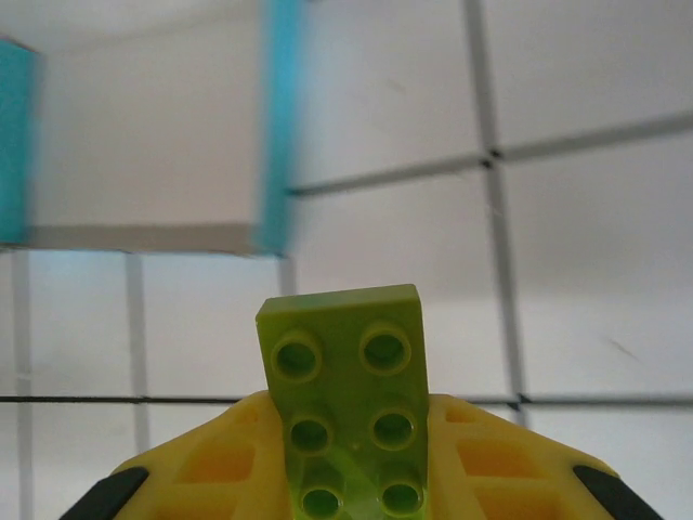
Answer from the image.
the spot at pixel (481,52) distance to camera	18.1 cm.
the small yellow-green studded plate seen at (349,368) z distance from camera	8.0 cm.
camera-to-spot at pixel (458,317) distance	18.0 cm.
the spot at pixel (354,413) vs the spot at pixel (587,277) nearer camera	The spot at pixel (354,413).
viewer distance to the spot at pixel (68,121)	27.1 cm.
